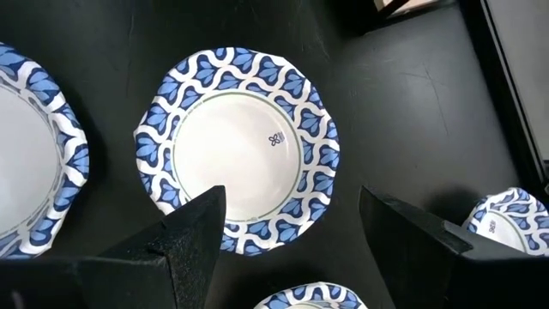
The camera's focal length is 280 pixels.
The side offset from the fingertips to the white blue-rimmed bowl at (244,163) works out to 4.1 centimeters left.
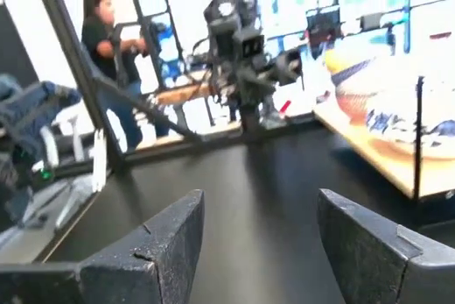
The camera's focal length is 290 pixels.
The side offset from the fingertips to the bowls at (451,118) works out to 22.8 centimeters right.
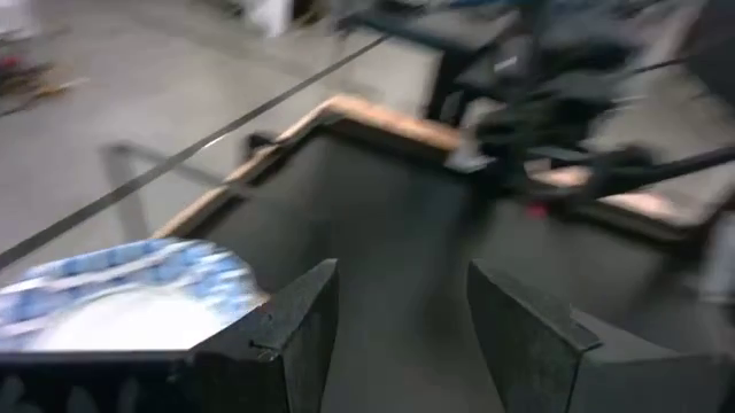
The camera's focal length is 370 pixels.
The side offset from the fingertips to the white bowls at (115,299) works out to 22.8 centimeters left.
